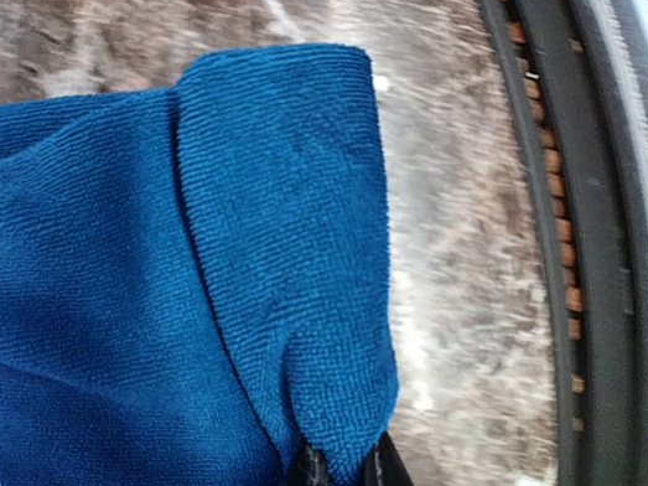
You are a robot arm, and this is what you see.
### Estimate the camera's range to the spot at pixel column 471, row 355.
11.8 centimetres

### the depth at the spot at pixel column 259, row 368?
9.2 centimetres

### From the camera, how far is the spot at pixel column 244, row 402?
9.6 centimetres

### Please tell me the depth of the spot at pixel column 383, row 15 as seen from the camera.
11.5 centimetres

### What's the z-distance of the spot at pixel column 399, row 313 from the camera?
11.5 centimetres

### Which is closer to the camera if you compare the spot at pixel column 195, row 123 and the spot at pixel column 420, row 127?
the spot at pixel column 195, row 123

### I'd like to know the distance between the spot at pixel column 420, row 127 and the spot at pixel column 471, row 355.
6.9 centimetres

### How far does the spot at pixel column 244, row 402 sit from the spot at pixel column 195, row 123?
6.6 centimetres

